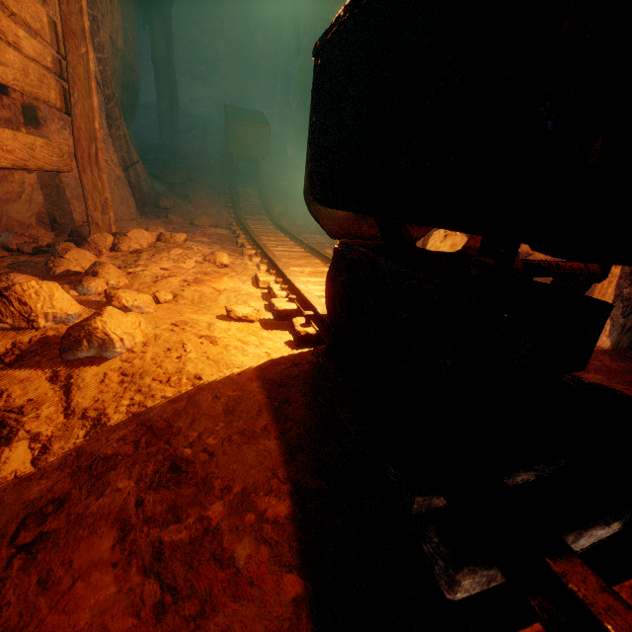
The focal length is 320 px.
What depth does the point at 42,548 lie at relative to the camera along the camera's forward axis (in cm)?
81

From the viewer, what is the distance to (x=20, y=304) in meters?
1.62

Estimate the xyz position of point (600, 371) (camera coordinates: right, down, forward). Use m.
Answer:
(1.92, 0.38, 2.13)

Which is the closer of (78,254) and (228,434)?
(228,434)

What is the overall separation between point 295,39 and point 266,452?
12.8 m

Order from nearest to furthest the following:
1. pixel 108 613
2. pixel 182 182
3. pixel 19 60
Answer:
pixel 108 613, pixel 19 60, pixel 182 182

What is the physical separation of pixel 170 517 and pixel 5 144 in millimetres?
2705

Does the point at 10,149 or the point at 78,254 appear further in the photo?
the point at 78,254

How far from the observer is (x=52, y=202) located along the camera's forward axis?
3.79 m

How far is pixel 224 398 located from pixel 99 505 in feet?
1.68

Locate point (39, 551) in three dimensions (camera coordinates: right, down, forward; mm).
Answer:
(-693, 590, 791)

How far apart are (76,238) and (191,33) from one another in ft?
39.7

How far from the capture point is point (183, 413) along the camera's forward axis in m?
1.20

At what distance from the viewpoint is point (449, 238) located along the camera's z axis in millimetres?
3941

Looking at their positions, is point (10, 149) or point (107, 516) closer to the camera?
point (107, 516)

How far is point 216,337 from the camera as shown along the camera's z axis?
6.18 ft

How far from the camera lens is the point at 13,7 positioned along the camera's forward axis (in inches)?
88.4

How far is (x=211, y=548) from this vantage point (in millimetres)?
784

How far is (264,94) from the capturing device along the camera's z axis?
1327cm

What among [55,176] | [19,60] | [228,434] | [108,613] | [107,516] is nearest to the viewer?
[108,613]

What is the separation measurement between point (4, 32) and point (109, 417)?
2.83 m

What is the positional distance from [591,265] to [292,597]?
129 cm

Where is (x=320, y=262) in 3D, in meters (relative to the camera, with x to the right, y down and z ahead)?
(0.05, -0.66, 3.87)
